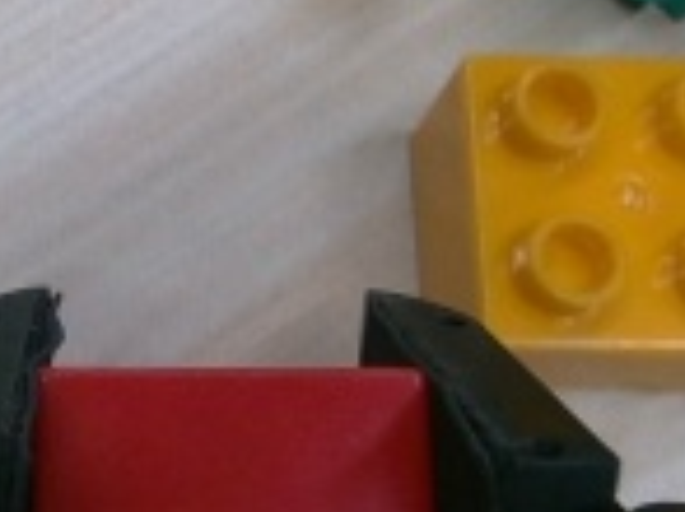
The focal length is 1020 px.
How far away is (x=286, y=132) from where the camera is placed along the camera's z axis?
12.5 centimetres

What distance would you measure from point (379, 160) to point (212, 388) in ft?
0.173

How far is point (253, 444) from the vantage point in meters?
0.080

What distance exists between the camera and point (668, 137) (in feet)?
0.366

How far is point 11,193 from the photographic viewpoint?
115 millimetres

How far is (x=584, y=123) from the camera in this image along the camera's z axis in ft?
0.360

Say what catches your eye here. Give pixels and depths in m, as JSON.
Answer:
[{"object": "small red brick", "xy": [230, 486], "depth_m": 0.078}, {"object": "yellow brick", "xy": [608, 221], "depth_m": 0.109}]

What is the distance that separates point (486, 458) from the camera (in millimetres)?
74

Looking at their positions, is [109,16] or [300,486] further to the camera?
[109,16]

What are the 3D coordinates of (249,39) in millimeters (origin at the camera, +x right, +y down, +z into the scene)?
(-12, -27, 128)

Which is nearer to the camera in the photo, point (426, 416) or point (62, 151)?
point (426, 416)

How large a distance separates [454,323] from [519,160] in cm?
1.9

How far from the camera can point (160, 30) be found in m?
0.126

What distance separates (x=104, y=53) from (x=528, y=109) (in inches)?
1.99

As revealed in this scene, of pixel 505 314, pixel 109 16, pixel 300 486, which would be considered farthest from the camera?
pixel 109 16

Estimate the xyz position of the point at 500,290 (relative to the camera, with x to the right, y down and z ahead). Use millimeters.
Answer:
(15, 4, 105)

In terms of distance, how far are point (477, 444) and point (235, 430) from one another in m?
0.018

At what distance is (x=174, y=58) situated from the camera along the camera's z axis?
0.125 metres
